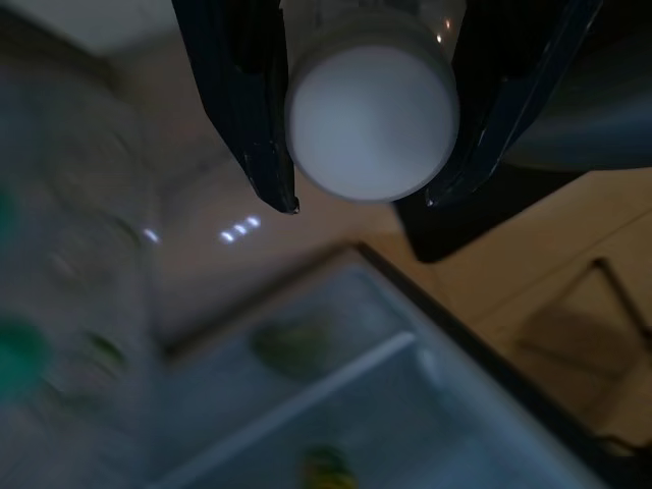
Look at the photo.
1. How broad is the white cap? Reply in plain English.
A gripper closing on the white cap needs an opening of about 3.2 centimeters.
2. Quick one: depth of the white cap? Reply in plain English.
The white cap is at a depth of 7.6 centimeters.
